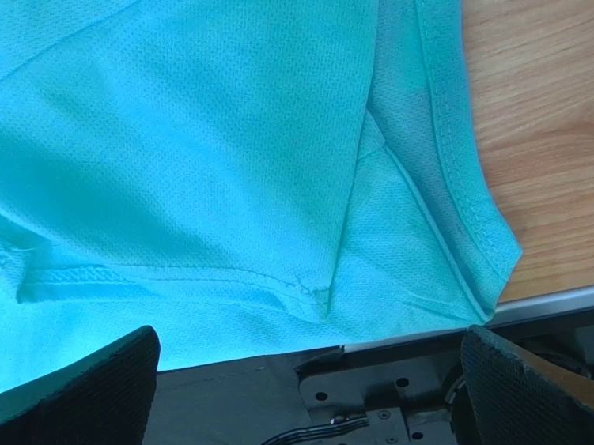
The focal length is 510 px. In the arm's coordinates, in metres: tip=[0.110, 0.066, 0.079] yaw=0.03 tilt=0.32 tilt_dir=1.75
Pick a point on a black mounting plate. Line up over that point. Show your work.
Black mounting plate: pixel (588, 344)
Where the gripper would land: (322, 228)
Offset right in the image ≈ 0.118 m
Offset up in the image ≈ -0.057 m
Image right, in the arm's axes = (cos(yaw), sin(yaw)) = (cos(0.03), sin(0.03)) = (1.000, 0.030)
Image up, in the arm's axes = (-sin(yaw), cos(yaw)) = (-0.030, 1.000)
Move = offset right × image right + offset up × image up = 0.118 × (1.000, 0.030) + (-0.057) × (-0.030, 1.000) = (0.120, -0.053) m
New position = tip + move = (0.110, 0.066) + (0.120, -0.053) = (0.230, 0.013) m
Distance to move = √(0.120² + (-0.053)²) = 0.131 m
Lined up before the move (within 0.02 m)? 0.131 ≥ 0.02, so no
